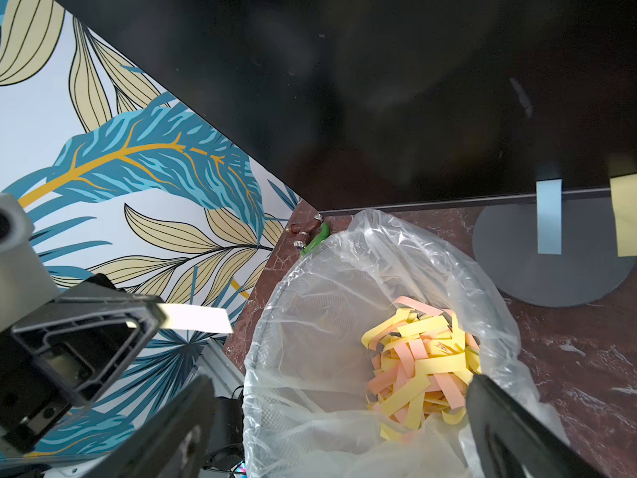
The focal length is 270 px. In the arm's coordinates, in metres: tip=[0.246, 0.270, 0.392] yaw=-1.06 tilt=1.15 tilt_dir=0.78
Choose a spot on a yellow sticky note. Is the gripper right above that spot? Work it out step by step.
Yellow sticky note: at (626, 185)
Where the gripper would land: (485, 425)
Error right in the image: about 0.184 m
Error up in the image: about 0.158 m
Image right, in the arm's axes = (cos(yaw), sin(yaw)) = (cos(-1.06), sin(-1.06)) = (0.489, -0.872)
Image up, in the arm's axes = (-sin(yaw), cos(yaw)) = (0.872, 0.489)
Move = error right * image right + error up * image up = 0.184 * (0.489, -0.872) + 0.158 * (0.872, 0.489) = (0.228, -0.083) m
Goal = tip + move = (0.246, 0.270) + (0.228, -0.083) = (0.474, 0.187) m
Distance to move = sqrt(0.228^2 + (-0.083)^2) = 0.243 m
Lined up (within 0.02 m)? 0.243 >= 0.02, so no
